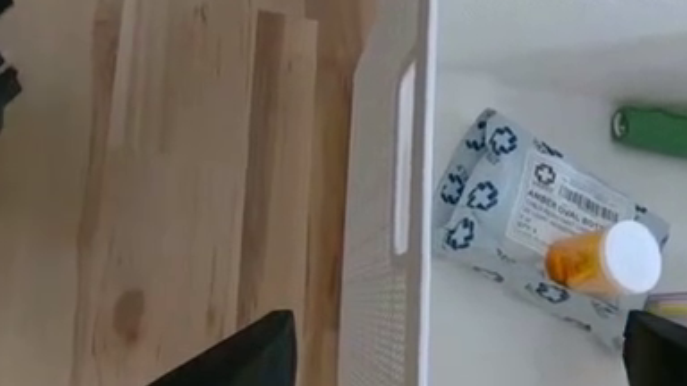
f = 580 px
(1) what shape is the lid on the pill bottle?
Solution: it's round, like a flat disc.
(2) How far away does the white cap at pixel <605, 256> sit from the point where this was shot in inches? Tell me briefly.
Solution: That's 13.0 inches.
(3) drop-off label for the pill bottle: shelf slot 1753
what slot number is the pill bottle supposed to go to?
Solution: slot 1753
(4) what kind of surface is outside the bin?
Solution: a light wooden surface
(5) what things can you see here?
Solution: white bin, patterned packet, orange pill bottle, green cylinder
